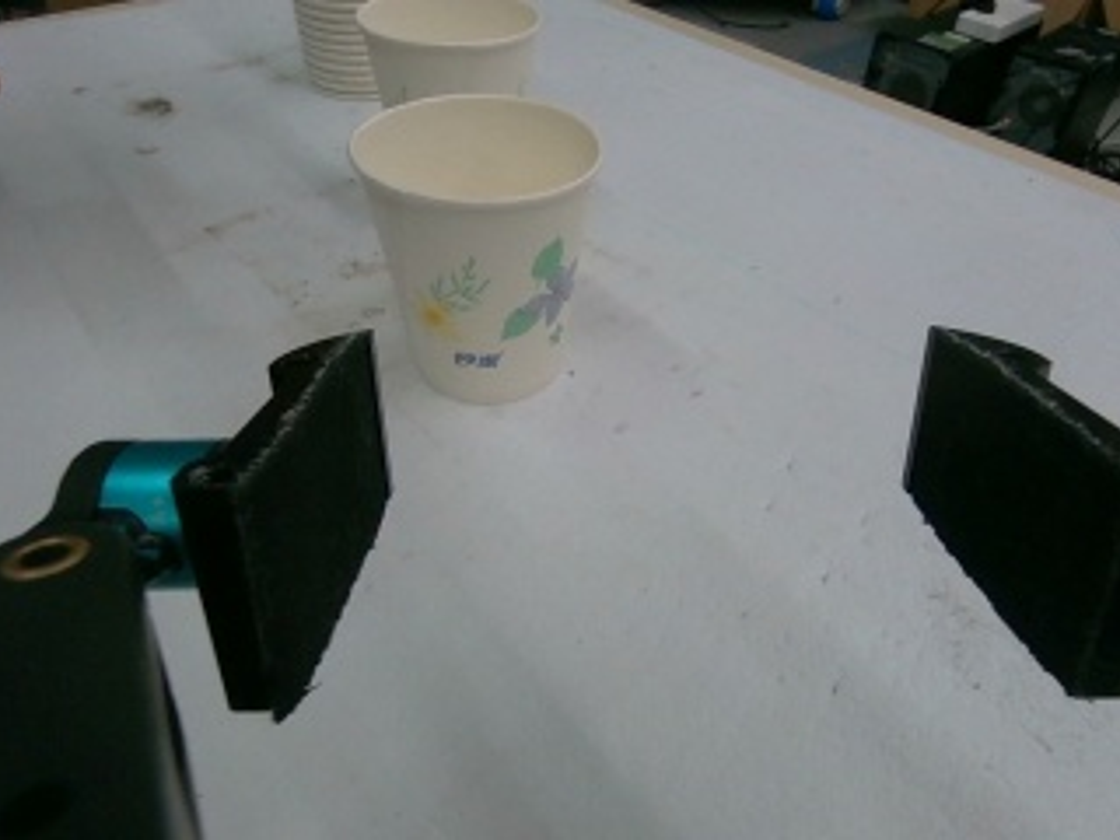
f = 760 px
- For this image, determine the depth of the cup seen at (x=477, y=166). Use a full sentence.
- The image puts the cup seen at (x=477, y=166) at a depth of 25 cm.
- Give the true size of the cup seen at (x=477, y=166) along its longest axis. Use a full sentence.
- Physically, the cup seen at (x=477, y=166) is about 10 cm in length.
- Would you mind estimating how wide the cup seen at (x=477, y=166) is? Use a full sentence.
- A gripper closing on the cup seen at (x=477, y=166) needs an opening of about 6 cm.
